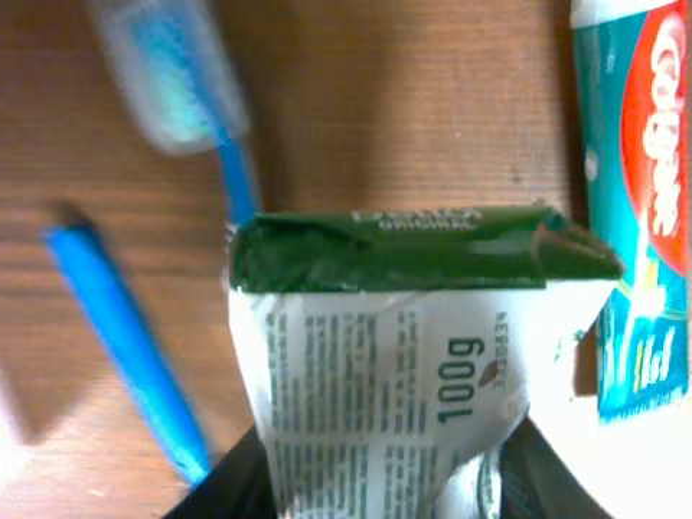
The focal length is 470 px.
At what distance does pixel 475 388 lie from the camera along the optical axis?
63mm

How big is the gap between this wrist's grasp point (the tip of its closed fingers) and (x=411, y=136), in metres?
0.08

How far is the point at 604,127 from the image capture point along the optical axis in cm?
10.7

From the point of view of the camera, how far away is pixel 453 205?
134 mm

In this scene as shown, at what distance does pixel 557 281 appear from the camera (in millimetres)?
56

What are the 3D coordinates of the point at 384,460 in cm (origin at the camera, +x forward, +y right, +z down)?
(6.8, 0.6, 2.9)

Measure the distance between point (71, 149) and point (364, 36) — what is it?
0.292 ft

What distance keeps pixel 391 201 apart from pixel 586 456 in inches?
4.68

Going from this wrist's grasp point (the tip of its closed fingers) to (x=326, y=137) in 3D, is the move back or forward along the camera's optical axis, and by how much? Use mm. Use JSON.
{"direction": "forward", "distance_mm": 34}

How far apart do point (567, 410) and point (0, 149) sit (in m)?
0.20

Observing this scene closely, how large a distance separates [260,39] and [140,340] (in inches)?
3.90

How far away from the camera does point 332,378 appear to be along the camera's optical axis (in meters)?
0.06

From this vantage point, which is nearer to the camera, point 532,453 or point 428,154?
point 532,453

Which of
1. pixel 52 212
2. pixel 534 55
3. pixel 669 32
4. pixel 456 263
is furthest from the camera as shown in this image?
pixel 52 212

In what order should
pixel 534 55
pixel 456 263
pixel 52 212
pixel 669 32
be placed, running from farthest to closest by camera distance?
pixel 52 212
pixel 534 55
pixel 669 32
pixel 456 263

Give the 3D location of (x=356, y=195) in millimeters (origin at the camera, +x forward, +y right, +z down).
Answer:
(135, 3, -18)

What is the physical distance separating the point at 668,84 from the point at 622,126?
0.01 meters

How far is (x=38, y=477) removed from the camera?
188 millimetres

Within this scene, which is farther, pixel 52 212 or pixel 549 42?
pixel 52 212

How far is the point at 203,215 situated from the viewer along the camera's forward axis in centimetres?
14.1

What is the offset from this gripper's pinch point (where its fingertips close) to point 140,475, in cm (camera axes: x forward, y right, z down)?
(8.9, -8.3, 4.9)

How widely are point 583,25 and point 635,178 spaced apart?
3.7 centimetres

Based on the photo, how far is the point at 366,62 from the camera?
121 millimetres

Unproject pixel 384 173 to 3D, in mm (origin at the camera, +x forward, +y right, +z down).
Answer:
(132, 11, -24)

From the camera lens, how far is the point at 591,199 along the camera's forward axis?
0.12 meters

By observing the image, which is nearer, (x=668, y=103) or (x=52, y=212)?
(x=668, y=103)

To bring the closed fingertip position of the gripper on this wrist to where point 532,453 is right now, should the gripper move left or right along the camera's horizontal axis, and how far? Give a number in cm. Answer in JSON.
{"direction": "right", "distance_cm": 2.4}
